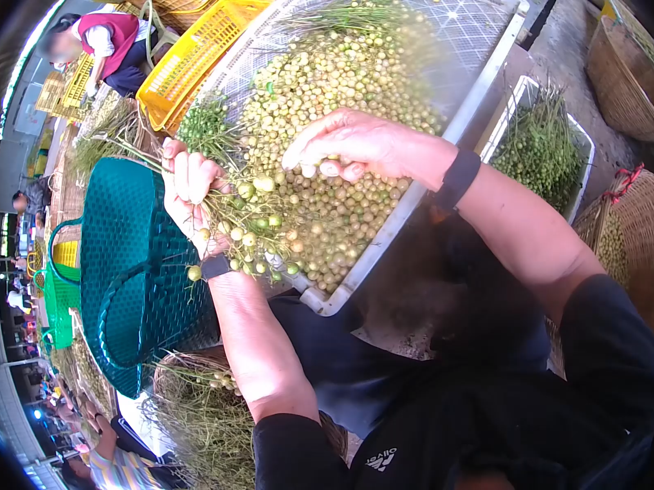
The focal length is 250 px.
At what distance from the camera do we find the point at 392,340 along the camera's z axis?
685 mm

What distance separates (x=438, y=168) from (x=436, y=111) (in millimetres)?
237

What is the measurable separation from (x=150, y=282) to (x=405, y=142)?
50.1 centimetres

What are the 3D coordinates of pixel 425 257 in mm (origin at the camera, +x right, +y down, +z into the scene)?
(274, 36, 663)

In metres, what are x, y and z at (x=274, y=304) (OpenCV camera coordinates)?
(-0.081, 0.092, 0.373)

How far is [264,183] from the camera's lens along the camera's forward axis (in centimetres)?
42.7

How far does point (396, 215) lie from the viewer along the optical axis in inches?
14.08

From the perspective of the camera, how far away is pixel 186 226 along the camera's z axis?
237 mm

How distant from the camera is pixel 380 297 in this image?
0.711 meters

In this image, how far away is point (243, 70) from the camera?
0.489 metres

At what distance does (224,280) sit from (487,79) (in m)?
0.493

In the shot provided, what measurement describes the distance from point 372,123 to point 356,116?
0.020 metres

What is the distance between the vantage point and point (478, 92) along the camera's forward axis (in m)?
0.293

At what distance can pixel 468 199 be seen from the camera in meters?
0.200

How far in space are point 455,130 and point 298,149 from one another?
24.5cm

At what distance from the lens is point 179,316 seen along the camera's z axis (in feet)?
1.789

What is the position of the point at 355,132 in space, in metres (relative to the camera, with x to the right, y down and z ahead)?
(0.025, -0.097, 0.202)

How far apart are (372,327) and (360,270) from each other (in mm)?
402
